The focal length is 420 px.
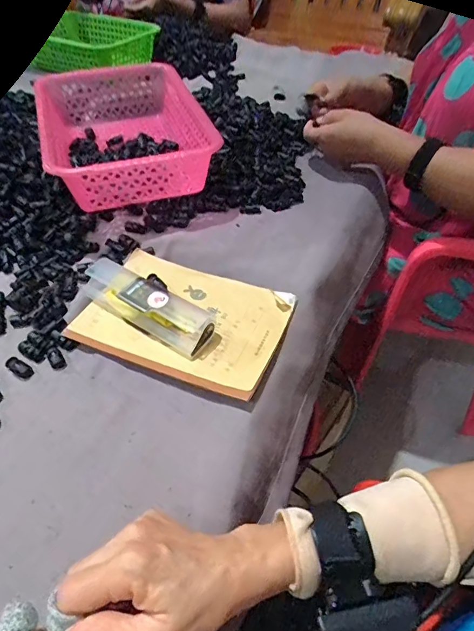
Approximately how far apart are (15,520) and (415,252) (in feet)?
2.006

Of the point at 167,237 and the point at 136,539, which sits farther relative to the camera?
the point at 167,237

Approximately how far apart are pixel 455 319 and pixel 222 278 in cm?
45.4

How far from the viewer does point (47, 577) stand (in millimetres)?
295

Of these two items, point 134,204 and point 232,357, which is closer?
point 232,357

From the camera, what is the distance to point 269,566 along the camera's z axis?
0.265 meters

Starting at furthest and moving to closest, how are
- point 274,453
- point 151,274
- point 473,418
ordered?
point 473,418 → point 151,274 → point 274,453

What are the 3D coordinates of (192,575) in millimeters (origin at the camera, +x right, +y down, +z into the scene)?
(-27, 156, 254)

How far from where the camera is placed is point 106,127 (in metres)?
0.699

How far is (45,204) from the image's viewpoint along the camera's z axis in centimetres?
54.6

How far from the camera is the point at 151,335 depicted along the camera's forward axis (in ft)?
1.420

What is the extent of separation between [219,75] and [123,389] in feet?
2.567

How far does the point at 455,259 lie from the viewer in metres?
0.623

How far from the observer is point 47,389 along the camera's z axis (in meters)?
0.404

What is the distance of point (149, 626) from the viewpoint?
23.7cm

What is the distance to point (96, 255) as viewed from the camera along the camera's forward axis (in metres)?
0.531

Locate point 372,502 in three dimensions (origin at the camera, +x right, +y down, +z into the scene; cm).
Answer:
(9.4, 13.0, 29.4)

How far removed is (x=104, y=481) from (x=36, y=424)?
0.284 feet

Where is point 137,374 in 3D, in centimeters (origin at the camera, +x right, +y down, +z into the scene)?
(-9.7, 5.8, 41.5)

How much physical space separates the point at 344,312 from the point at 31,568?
0.424 metres

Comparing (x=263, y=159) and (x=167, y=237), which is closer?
(x=167, y=237)

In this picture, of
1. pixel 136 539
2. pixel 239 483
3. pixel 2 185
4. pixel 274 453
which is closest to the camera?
pixel 136 539

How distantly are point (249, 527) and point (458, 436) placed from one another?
899 mm
